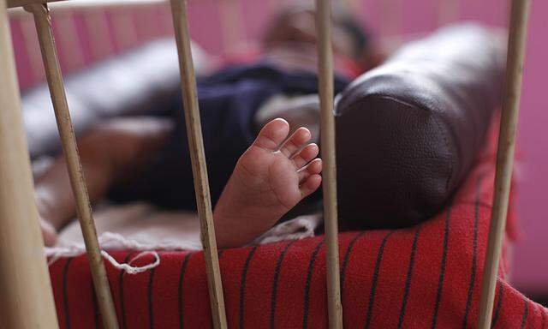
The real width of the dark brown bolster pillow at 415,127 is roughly 9 centimetres.
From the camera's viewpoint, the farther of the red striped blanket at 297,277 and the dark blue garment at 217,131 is the dark blue garment.
